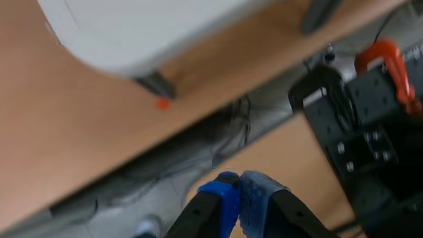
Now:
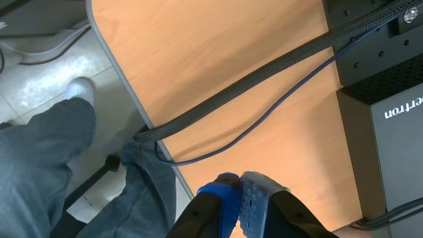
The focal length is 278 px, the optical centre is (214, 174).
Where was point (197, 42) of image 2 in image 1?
hidden
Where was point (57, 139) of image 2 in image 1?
out of view
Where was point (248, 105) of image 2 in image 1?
out of view
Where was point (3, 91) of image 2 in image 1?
[90, 226]
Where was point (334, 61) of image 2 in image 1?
[361, 231]
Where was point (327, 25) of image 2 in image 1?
[350, 208]
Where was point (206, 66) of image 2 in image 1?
out of view
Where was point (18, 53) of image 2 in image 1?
[106, 198]
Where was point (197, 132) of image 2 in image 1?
out of view
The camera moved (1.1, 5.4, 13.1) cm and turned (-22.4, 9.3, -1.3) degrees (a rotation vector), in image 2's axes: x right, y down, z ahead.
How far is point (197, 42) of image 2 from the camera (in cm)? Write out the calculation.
Same point in image 1: hidden, so can't triangulate
Depth ≈ 31.3 cm
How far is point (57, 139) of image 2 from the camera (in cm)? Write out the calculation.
Same point in image 1: out of view, so can't triangulate
Depth ≈ 74.7 cm
